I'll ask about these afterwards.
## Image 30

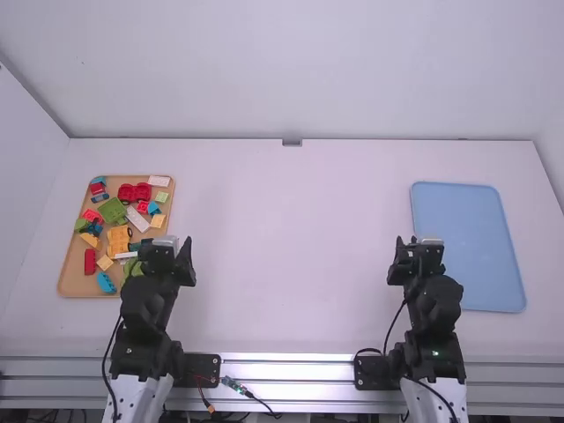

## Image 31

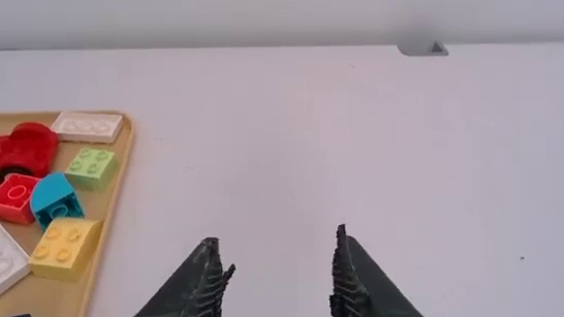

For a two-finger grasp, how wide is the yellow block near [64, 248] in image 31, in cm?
3.8

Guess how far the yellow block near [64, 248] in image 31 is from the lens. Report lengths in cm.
28.4

